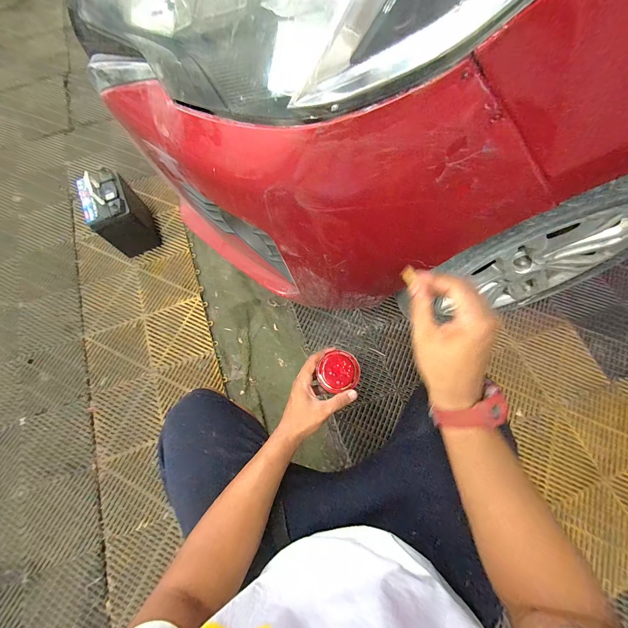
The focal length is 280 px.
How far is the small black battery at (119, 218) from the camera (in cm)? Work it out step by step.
Edges: (84, 171), (152, 250)
True span ≈ 34.4 cm
Span in pixels = √((152 - 84)² + (250 - 171)²) = 104 px
Depth = focal length × true span / span in pixels = 280 × 34.4 / 104 = 92.6 cm
